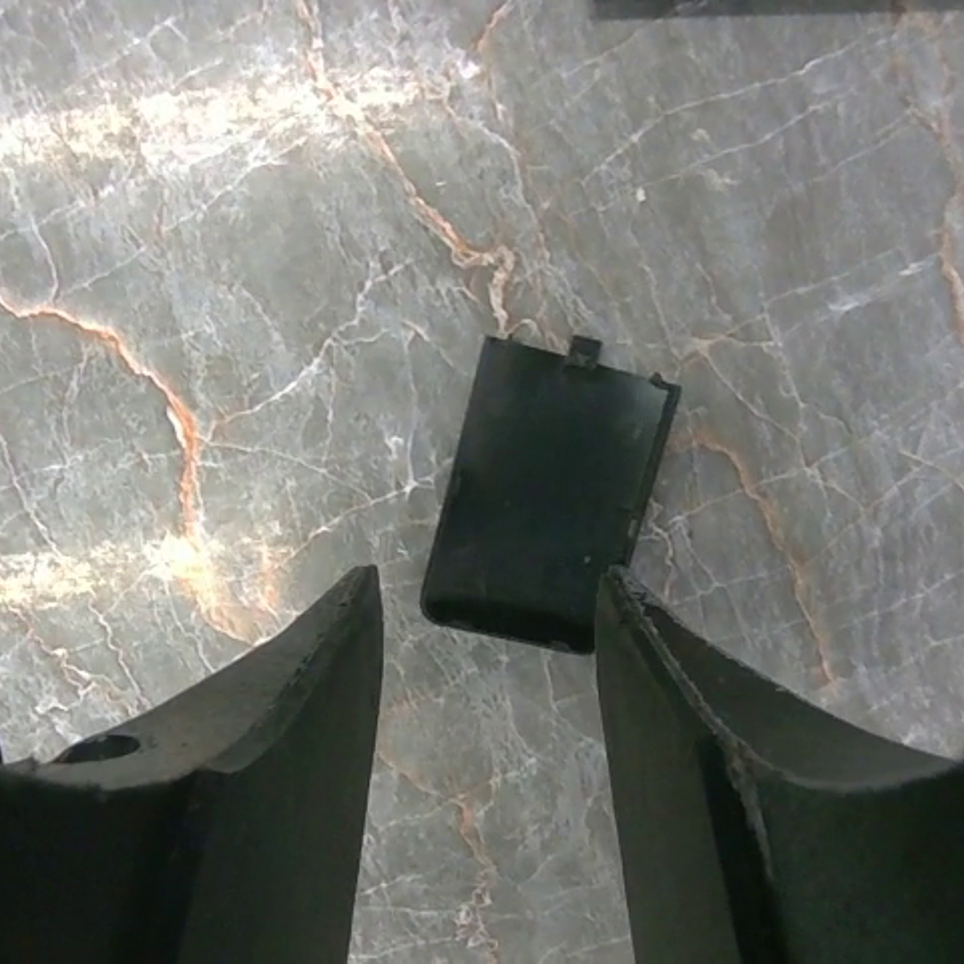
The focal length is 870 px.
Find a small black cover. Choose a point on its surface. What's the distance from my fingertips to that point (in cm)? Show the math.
Where the fingertips would meet: at (488, 582), depth ≈ 15.0 cm
Small black cover: at (563, 432), depth ≈ 16.2 cm
Ahead = object depth - fingertip depth = 16.2 - 15.0 = 1.2 cm
Right of the fingertips ≈ 1.4 cm
Down from the fingertips ≈ -2.6 cm
Distance = √(ahead² + right² + down²) = √(1.2² + 1.4² + (-2.6)²) = 3.2 cm
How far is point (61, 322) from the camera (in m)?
0.159
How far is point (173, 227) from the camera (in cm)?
15.7
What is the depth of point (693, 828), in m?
0.071
